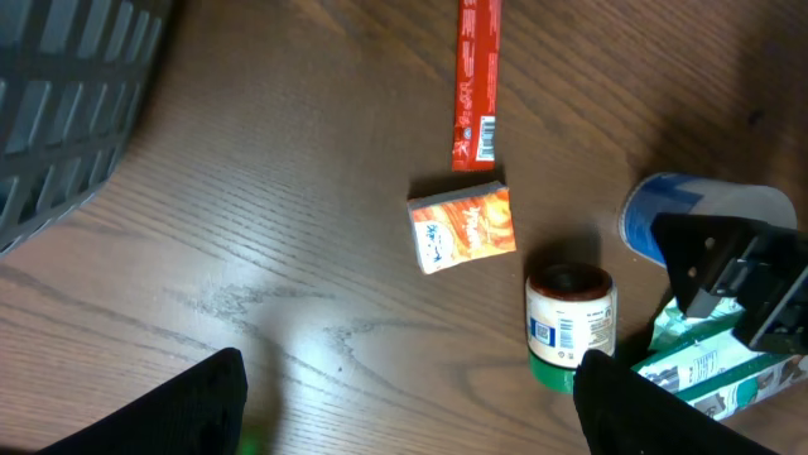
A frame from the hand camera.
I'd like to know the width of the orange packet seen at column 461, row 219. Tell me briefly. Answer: Close to 7.1 centimetres.
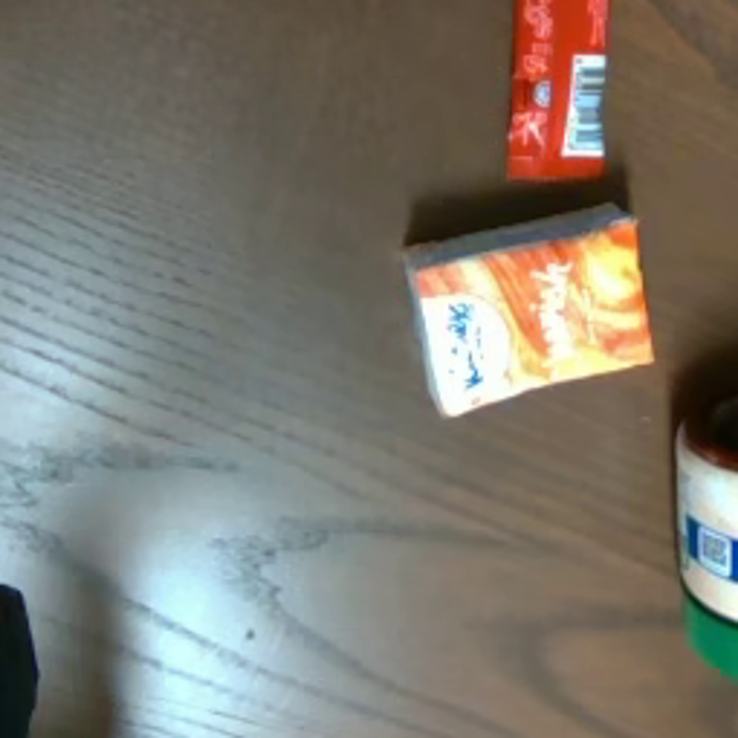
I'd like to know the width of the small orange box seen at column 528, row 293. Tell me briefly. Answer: Close to 7.1 centimetres.
